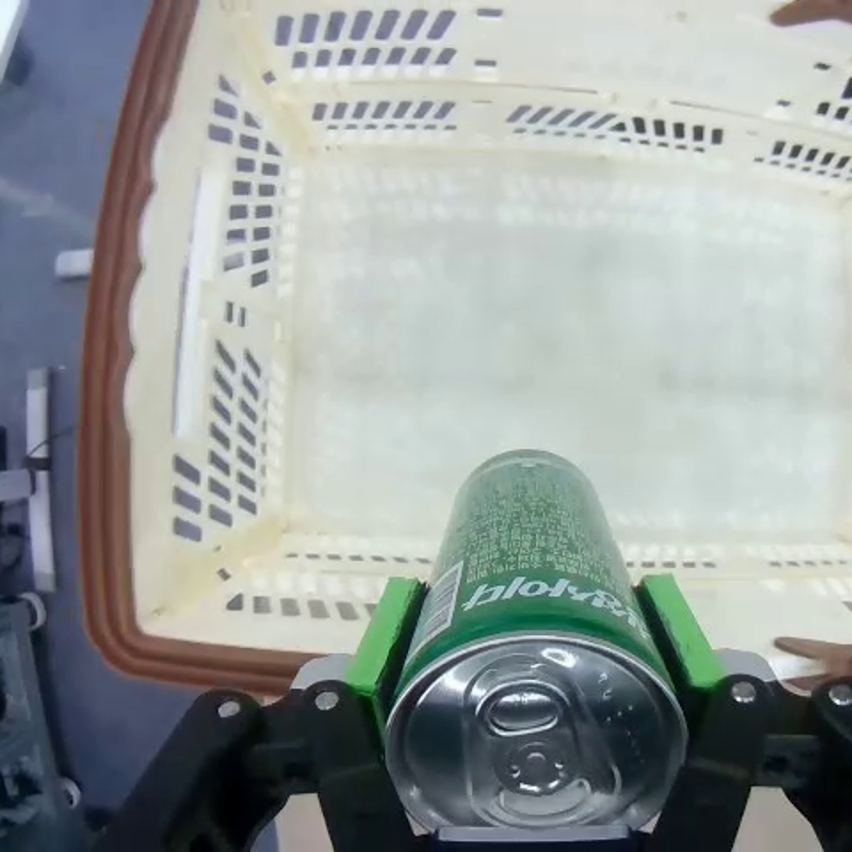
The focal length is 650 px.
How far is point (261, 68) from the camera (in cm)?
25.5
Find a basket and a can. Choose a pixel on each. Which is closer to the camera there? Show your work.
Basket: pixel (730, 256), depth: about 37.8 cm
Can: pixel (536, 717), depth: about 9.9 cm
Depths: 9.9 < 37.8
Answer: can
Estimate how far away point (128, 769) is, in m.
1.210
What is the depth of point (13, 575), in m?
1.182
